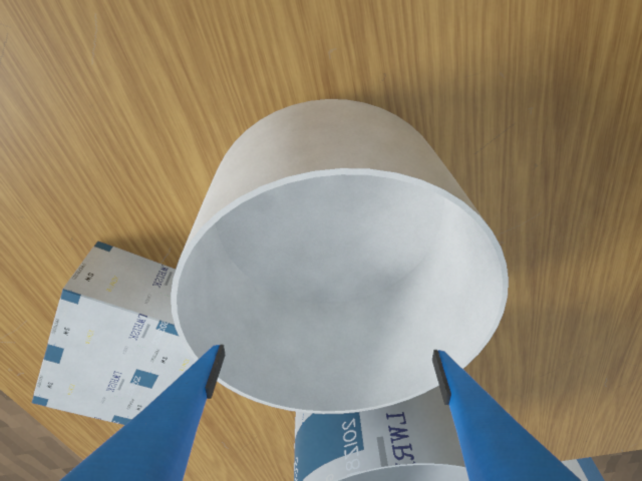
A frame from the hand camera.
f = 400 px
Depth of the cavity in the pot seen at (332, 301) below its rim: 9.1 cm
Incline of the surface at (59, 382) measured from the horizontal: 0 deg
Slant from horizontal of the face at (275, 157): 90 deg
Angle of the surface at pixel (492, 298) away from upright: 0 deg
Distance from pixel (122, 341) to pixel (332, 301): 14.8 cm
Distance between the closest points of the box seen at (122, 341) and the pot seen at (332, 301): 1.7 cm
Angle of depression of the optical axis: 55 deg
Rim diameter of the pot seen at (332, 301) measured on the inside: 15.4 cm
